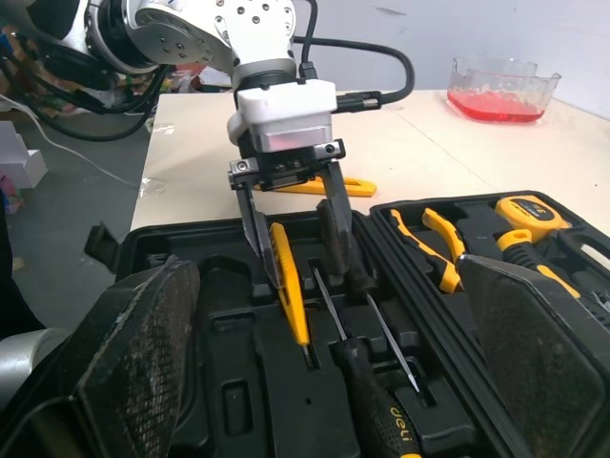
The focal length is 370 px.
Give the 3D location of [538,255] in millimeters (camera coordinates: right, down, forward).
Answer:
(178, 20, 287)

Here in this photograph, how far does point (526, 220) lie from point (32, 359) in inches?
15.88

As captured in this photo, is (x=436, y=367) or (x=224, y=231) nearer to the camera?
(x=436, y=367)

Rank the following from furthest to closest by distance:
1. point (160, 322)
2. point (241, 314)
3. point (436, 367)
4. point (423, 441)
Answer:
point (241, 314) > point (436, 367) > point (423, 441) > point (160, 322)

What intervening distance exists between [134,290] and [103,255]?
0.701 ft

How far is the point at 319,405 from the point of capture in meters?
0.195

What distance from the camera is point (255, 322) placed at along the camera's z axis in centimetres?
24.4

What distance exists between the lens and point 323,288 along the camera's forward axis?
0.865ft

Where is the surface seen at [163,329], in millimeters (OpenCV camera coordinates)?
(-28, 20, 73)

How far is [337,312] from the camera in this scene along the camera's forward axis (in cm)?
24.7

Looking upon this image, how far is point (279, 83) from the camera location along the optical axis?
232 mm

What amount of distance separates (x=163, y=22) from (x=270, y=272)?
0.584 feet

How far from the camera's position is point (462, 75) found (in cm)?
68.7

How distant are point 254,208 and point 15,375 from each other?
0.201m

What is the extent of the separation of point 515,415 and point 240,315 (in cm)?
19.7

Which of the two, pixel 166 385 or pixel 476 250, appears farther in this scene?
pixel 476 250

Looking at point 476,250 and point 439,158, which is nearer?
point 476,250

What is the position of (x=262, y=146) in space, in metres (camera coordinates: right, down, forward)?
(-0.025, -0.046, 0.208)

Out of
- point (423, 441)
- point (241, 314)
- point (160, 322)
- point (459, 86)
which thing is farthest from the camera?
point (459, 86)

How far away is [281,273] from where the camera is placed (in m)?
0.268

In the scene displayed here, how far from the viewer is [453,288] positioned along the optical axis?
0.261 metres

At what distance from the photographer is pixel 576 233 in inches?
12.44

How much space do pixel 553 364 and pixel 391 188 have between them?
0.373m
